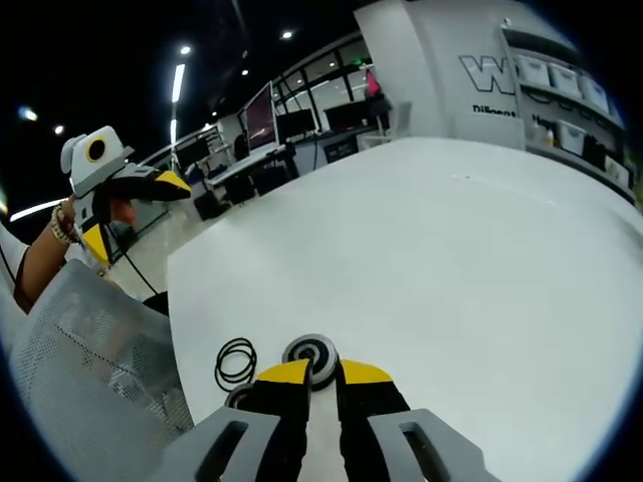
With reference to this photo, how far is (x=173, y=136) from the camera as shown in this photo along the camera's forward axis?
321.4cm

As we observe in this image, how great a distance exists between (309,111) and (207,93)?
2.440 metres

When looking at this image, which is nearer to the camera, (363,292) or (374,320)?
(374,320)

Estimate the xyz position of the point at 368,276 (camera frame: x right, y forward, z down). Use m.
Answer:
(0.046, 0.217, 0.024)

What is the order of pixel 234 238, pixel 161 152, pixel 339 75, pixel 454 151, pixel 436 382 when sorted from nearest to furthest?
pixel 436 382 → pixel 234 238 → pixel 454 151 → pixel 339 75 → pixel 161 152

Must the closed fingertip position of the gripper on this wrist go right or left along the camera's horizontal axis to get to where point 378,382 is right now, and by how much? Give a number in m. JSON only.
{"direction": "right", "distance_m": 0.019}

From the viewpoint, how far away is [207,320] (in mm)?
219

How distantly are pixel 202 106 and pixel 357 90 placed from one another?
3050mm

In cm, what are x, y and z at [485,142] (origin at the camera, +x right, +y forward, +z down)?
(85.2, 76.4, -59.0)

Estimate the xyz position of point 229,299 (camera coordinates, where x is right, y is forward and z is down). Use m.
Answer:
(-0.118, 0.242, 0.057)

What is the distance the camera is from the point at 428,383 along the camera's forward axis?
0.115 meters

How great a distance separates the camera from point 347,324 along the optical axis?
0.577ft

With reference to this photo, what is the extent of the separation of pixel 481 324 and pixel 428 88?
228.9cm

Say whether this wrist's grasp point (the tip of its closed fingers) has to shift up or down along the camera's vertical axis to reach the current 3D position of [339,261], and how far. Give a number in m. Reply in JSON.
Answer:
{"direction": "up", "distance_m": 0.052}

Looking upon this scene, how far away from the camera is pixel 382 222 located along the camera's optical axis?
29.5 cm

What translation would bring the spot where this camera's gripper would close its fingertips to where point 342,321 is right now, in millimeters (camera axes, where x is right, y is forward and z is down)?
(12, 54, -2)

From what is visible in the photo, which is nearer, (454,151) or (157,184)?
(157,184)

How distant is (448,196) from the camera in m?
0.316

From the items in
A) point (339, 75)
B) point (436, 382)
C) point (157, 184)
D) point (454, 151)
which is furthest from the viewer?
point (339, 75)

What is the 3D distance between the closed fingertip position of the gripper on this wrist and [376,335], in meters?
0.052

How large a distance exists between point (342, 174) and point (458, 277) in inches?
17.54

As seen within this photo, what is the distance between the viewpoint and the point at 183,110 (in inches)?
108.45

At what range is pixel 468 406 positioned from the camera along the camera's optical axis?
0.089 metres

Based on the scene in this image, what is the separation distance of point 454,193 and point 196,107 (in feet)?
15.579

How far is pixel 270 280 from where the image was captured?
252 millimetres

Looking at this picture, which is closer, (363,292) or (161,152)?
(363,292)

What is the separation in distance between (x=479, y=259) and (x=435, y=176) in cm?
28.8
